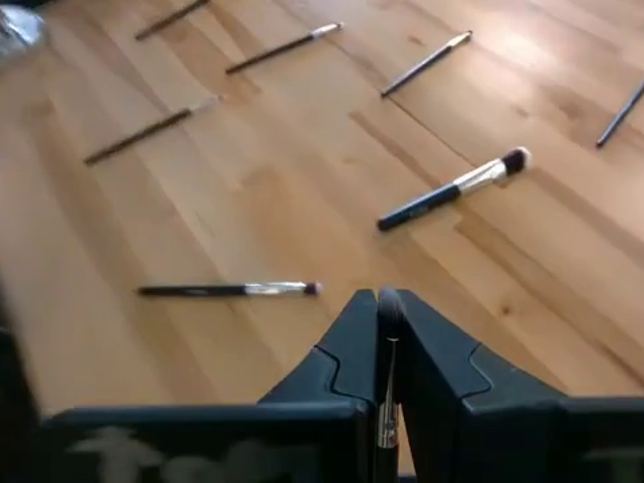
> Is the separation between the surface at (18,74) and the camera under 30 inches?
Yes.
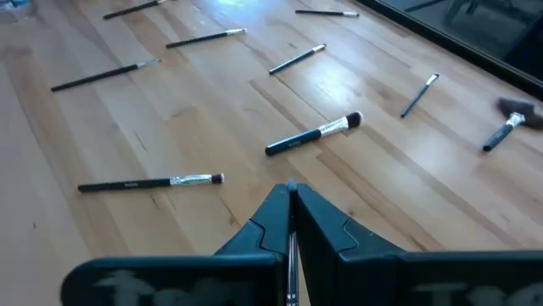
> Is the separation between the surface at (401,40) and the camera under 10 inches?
No.
